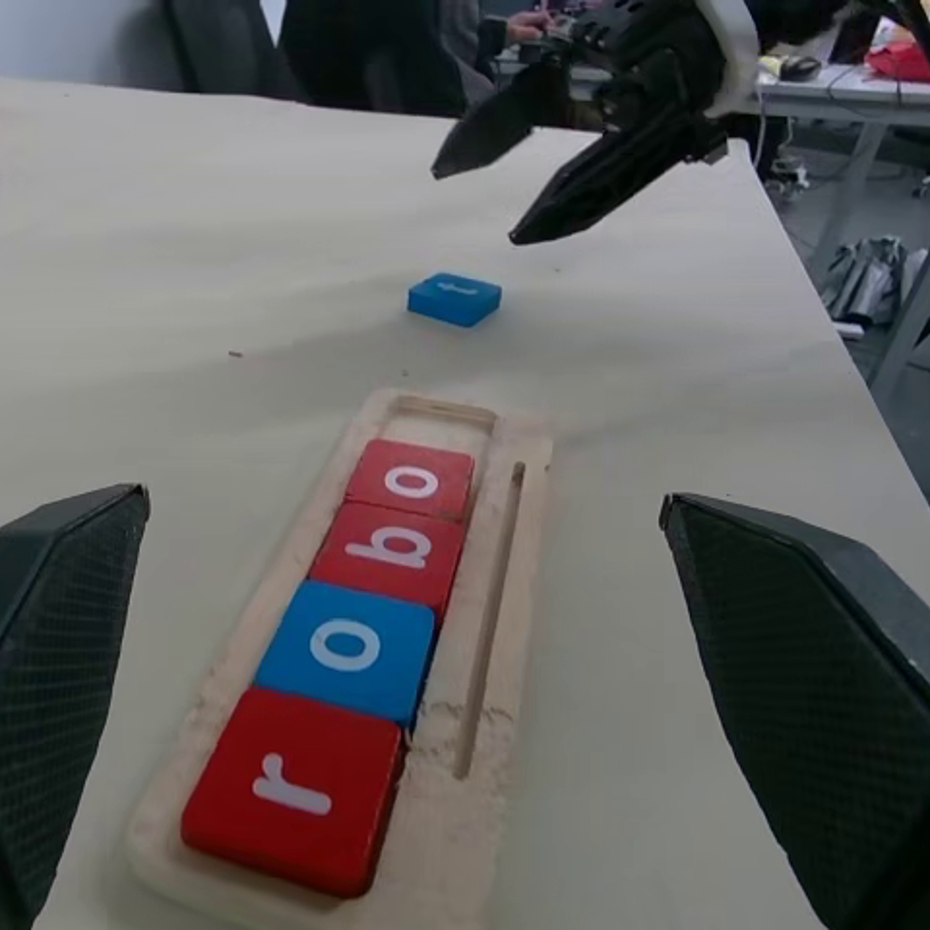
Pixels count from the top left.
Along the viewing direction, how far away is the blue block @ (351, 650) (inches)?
About 6 in.
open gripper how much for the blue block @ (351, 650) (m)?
I'd put it at 0.03 m.
